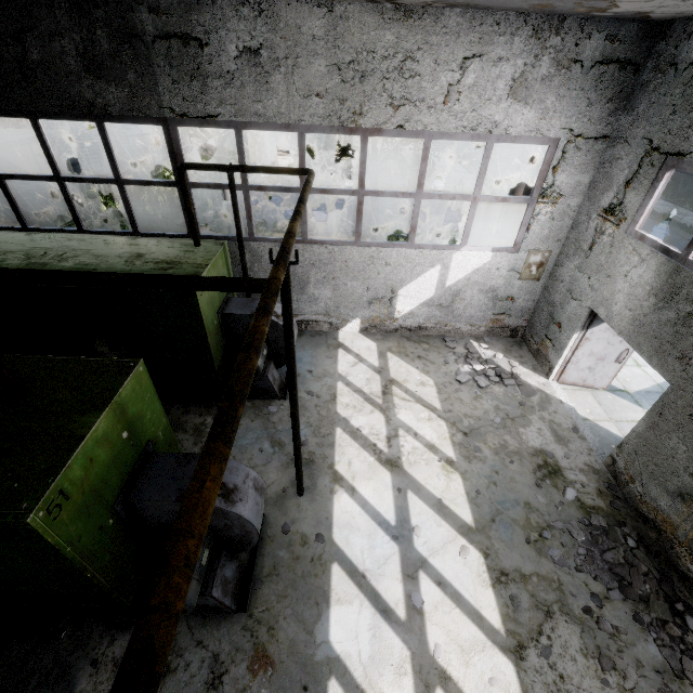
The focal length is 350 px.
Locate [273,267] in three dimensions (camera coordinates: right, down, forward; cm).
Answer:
(-66, -71, 312)

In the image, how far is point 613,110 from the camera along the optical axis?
269 inches

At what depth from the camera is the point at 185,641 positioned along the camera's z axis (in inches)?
180

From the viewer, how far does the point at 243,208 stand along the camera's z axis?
1886cm

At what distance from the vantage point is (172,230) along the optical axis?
52.4 feet

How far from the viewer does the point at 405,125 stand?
6984 mm

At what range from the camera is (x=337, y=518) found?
19.4ft

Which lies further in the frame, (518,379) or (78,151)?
(78,151)

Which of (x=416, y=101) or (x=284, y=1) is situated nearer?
(x=284, y=1)

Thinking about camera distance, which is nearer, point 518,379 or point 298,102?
point 298,102

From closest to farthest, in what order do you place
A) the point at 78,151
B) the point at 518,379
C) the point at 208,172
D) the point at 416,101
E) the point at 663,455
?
the point at 663,455 < the point at 416,101 < the point at 518,379 < the point at 78,151 < the point at 208,172

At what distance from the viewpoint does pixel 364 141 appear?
7195 mm

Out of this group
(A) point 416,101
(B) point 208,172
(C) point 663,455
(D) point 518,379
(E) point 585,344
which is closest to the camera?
(C) point 663,455

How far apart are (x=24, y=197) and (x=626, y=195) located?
773 inches

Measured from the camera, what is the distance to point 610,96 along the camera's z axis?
6.70 meters

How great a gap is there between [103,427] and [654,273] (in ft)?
28.0

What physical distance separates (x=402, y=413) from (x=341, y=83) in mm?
6736

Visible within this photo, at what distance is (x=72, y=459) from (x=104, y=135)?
7066mm

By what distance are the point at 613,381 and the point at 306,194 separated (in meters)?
9.16

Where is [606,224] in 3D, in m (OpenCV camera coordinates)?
(5.35, -2.50, 7.11)

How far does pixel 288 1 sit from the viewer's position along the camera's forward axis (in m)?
5.88

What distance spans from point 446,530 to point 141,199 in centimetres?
2180

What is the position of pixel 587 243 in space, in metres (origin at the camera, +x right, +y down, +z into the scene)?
(5.32, -2.28, 7.66)
